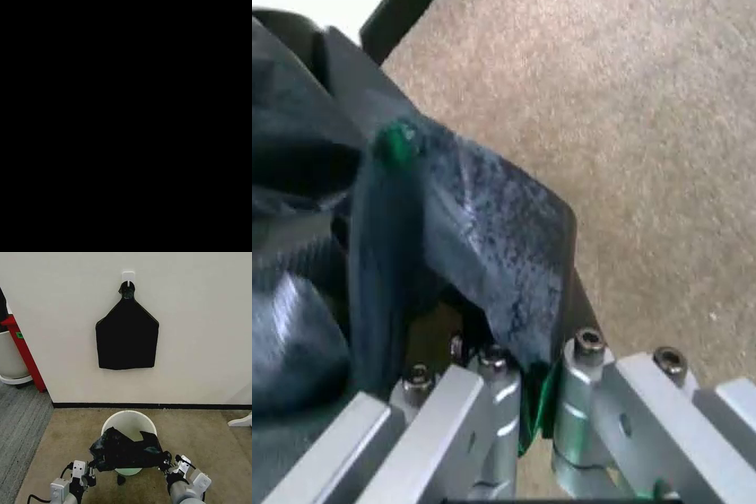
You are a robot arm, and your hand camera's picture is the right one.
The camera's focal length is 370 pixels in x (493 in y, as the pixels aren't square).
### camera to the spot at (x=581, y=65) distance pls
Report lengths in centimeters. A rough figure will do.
40

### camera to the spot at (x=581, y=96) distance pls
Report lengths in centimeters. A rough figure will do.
40

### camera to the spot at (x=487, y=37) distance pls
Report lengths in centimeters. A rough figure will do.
47

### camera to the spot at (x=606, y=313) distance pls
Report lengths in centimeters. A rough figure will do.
34

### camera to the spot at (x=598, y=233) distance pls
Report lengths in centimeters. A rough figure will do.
36

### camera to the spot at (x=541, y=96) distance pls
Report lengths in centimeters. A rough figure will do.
42

